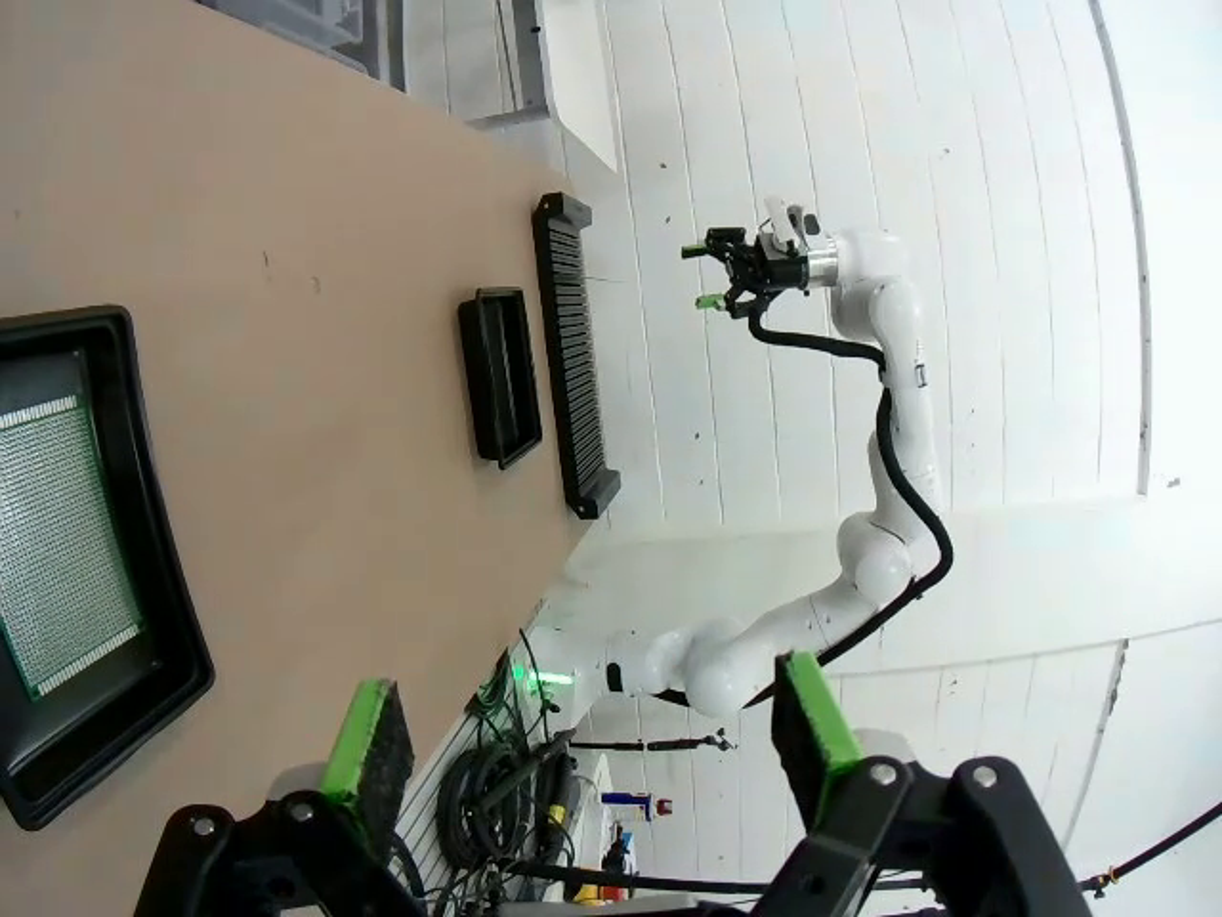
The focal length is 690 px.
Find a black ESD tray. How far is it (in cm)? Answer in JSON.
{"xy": [65, 736], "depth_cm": 21.9}
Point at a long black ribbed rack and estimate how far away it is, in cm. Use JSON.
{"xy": [562, 214], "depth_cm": 94.1}
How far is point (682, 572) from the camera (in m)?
2.218
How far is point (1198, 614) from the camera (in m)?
1.828
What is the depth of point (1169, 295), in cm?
165.3
